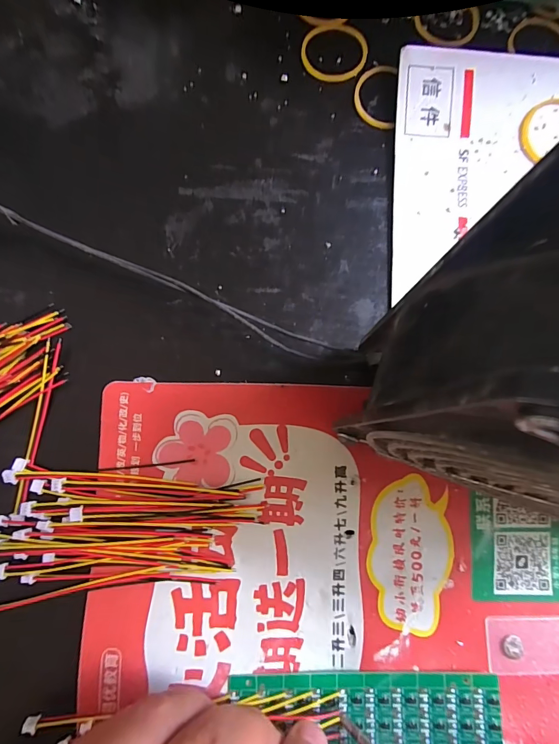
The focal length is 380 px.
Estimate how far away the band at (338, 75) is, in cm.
17.6
